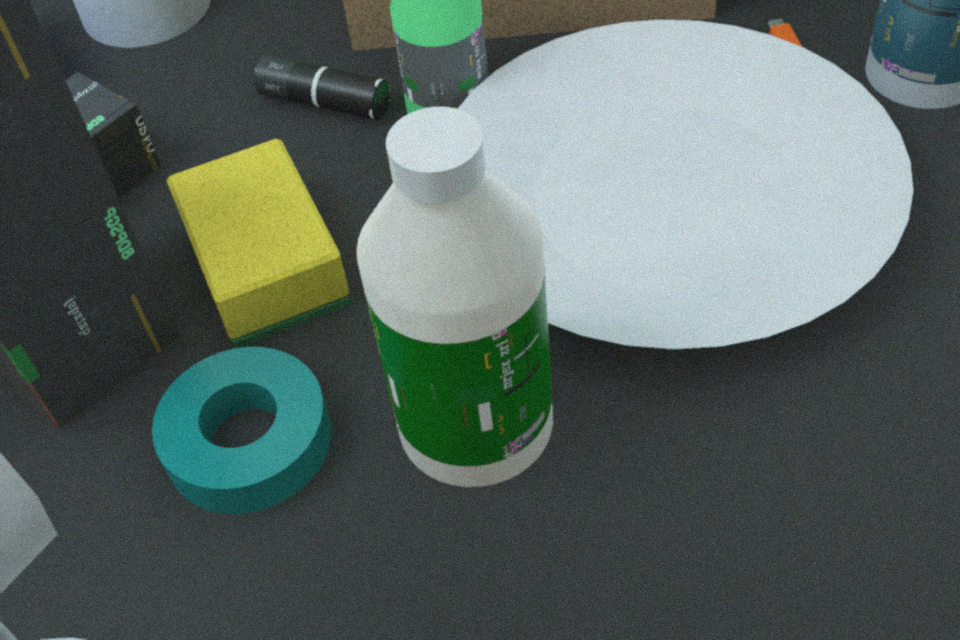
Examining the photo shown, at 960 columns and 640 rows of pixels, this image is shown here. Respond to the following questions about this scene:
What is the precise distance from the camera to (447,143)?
35.5 cm

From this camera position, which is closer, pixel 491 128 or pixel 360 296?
pixel 360 296

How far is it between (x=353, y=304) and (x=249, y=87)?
17.3 cm

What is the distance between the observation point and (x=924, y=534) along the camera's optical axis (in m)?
0.426

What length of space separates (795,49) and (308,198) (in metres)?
0.254

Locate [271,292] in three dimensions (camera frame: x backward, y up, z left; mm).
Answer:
(-492, 12, 89)

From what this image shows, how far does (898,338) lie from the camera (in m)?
0.484

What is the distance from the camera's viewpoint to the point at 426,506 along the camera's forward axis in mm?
451

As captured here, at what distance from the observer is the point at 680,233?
1.726 ft

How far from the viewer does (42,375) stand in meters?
0.466

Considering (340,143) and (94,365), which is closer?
(94,365)

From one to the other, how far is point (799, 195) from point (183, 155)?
30.8 centimetres

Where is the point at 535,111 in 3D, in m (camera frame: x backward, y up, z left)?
(-0.577, 0.104, -0.028)

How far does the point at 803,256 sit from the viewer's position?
0.505 meters

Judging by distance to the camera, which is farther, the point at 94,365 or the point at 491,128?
the point at 491,128

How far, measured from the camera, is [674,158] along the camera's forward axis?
1.830 ft

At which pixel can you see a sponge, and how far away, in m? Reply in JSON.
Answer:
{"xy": [260, 242], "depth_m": 0.501}

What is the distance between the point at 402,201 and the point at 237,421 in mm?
162
